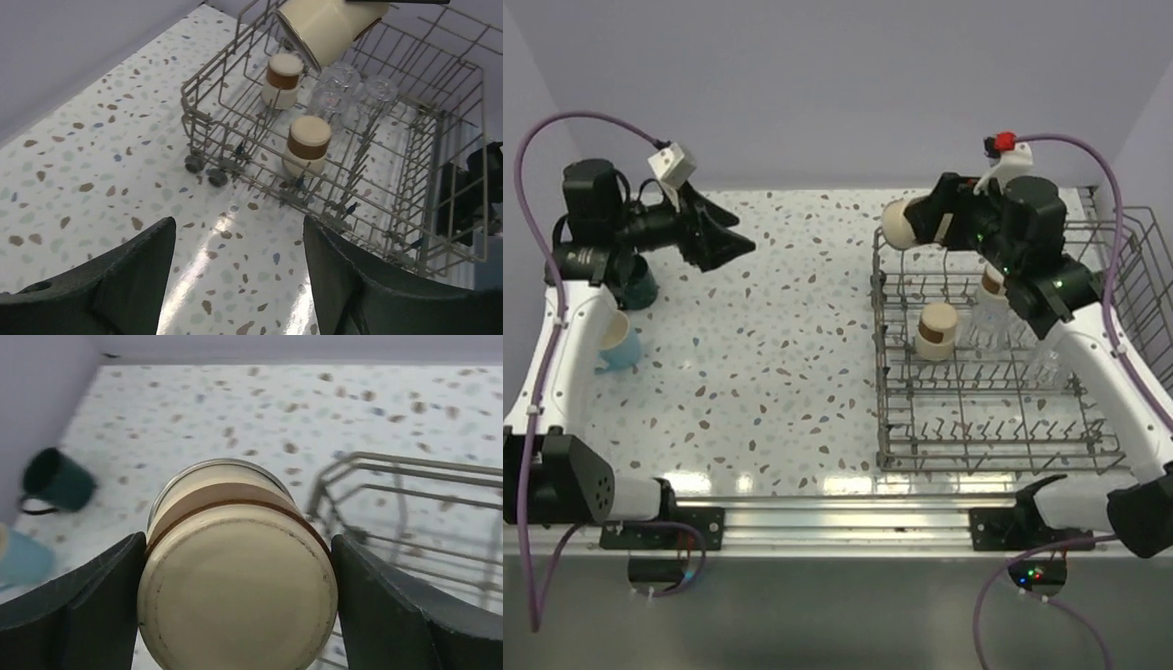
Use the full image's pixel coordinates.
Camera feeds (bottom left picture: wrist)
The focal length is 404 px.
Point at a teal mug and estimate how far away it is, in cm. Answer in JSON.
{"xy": [60, 482], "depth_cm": 63.2}
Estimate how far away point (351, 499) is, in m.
0.507
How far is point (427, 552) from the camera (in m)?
0.446
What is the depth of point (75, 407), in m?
0.845
